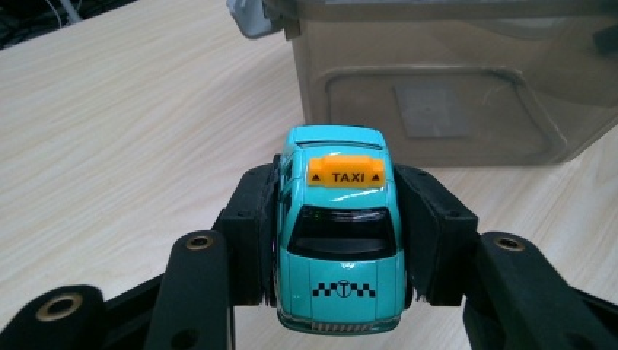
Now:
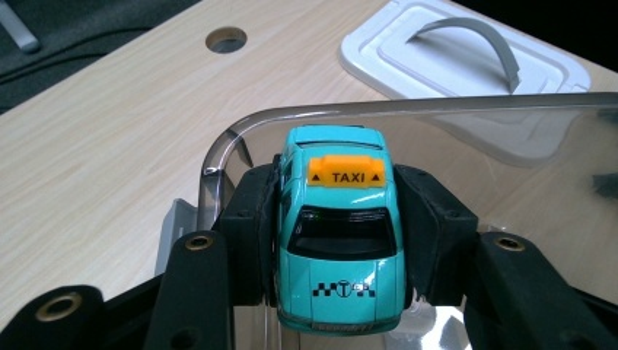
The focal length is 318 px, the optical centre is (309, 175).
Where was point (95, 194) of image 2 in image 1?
[172, 51]
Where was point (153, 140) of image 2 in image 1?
[218, 24]
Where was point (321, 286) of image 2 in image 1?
moved
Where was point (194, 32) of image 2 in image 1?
out of view
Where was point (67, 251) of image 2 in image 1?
[150, 78]
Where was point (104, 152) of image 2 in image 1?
[180, 30]
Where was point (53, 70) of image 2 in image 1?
hidden
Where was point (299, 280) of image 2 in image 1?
moved
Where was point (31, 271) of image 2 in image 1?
[123, 88]
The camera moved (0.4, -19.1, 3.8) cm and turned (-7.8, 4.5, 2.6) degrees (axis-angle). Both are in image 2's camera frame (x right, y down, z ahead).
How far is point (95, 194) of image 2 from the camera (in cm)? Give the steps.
Match in image 1: (172, 51)
Lens distortion: small
With the camera's turn undone = (172, 51) rotated by (7.8, -4.5, -2.6) degrees = (124, -1)
Shift in y = -1 - 194 = -195 px
Pixels from centre = -1 - 175 = -176 px
Depth = (focal length * move down - pixels from centre * move ahead) / shift = (318 * (-19.1) - (-176) * 3.8) / (-195) = (-6073.8 - (-668.8)) / (-195) = -5405 / (-195) = 27.7 cm
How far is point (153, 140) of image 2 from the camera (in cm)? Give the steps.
Match in image 1: (218, 24)
Lens distortion: small
With the camera's turn undone = (218, 24) rotated by (7.8, -4.5, -2.6) degrees = (173, -33)
Shift in y = -33 - 140 = -173 px
Pixels from centre = -33 - 175 = -208 px
Depth = (focal length * move down - pixels from centre * move ahead) / shift = (318 * (-19.1) - (-208) * 3.8) / (-173) = (-6073.8 - (-790.4)) / (-173) = -5283.4 / (-173) = 30.5 cm
